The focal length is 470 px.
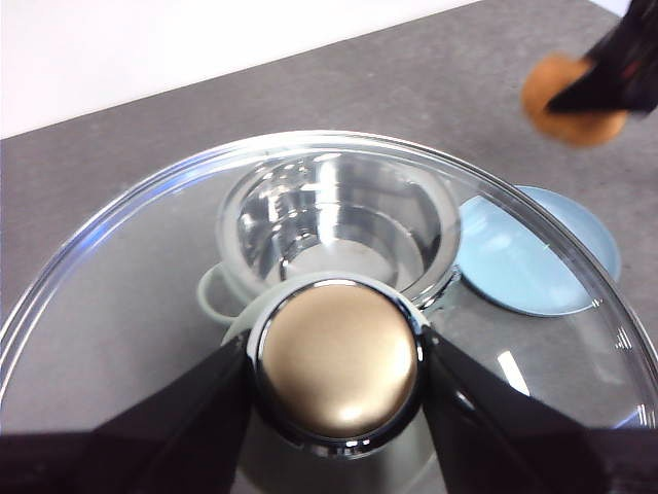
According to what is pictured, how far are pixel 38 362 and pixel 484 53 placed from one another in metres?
0.873

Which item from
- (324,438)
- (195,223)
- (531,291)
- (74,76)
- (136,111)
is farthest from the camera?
(136,111)

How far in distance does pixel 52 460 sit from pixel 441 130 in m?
0.760

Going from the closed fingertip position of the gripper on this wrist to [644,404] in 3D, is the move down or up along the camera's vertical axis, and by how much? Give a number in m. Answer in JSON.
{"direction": "down", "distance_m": 0.027}

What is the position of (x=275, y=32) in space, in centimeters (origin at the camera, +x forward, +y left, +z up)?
(85.9, 11.3, 39.4)

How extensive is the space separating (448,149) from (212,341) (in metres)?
0.451

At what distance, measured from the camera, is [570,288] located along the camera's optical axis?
0.553m

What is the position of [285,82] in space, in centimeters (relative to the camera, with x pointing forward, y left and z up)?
(83.9, 9.2, 29.6)

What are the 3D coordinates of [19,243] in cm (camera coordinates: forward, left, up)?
(61.3, 41.5, 0.6)

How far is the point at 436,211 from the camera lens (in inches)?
18.06

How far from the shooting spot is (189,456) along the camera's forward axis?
0.273 ft

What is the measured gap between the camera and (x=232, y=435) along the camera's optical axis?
10.5 centimetres

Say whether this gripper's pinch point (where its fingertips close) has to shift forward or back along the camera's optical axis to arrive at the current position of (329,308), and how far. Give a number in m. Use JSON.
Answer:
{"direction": "back", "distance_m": 0.021}

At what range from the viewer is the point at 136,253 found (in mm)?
597

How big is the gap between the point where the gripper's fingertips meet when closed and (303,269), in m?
0.339

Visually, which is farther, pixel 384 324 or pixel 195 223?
pixel 195 223

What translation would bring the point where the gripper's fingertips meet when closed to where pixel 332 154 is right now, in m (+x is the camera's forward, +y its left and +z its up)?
(0.112, 0.002, 0.076)

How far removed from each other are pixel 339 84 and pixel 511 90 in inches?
11.84

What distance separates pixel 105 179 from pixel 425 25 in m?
0.693

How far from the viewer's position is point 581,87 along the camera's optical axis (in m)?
0.327

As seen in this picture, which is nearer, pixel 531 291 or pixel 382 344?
pixel 382 344

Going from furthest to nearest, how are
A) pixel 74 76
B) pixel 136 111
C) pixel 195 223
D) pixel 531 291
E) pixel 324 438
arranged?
pixel 136 111 > pixel 74 76 > pixel 195 223 > pixel 531 291 > pixel 324 438

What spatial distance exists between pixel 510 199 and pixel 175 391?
17.2 cm

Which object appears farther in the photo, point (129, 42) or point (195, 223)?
point (129, 42)

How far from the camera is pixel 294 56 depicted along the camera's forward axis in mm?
897

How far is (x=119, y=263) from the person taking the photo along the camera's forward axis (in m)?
0.588

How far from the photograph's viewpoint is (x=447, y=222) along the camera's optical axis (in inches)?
17.98
